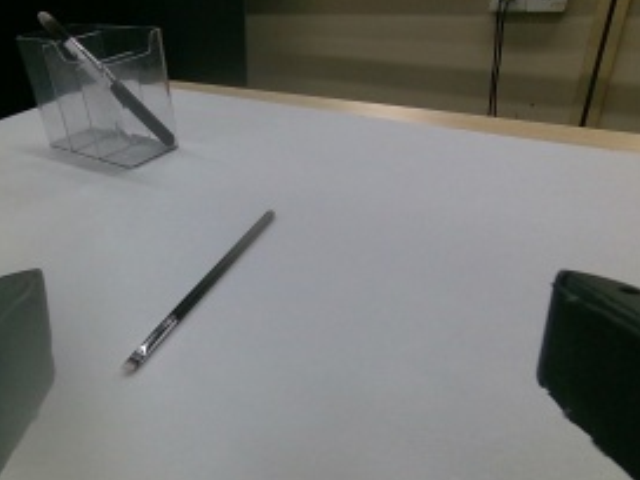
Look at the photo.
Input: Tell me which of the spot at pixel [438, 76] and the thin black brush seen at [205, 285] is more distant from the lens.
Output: The spot at pixel [438, 76], I'd say.
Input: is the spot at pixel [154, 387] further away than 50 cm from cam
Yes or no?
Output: no
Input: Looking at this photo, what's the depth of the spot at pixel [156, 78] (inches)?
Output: I'd estimate 16.0 in.
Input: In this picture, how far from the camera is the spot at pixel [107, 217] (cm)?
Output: I'd say 34.0 cm.
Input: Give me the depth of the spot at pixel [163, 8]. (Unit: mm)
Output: Somewhere near 1135 mm.
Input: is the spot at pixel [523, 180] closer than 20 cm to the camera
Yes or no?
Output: no
